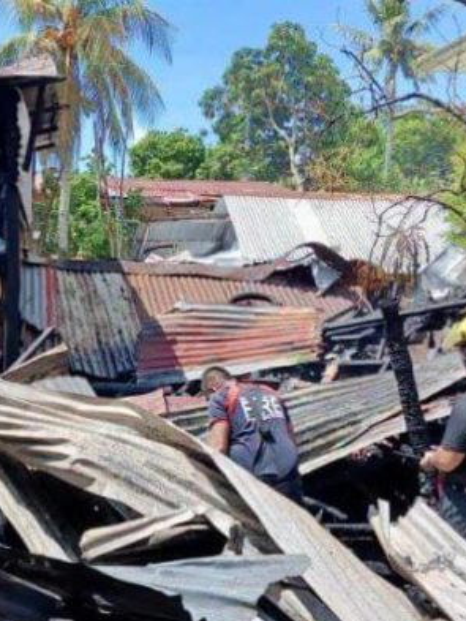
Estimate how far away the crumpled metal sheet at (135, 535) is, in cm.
323.0
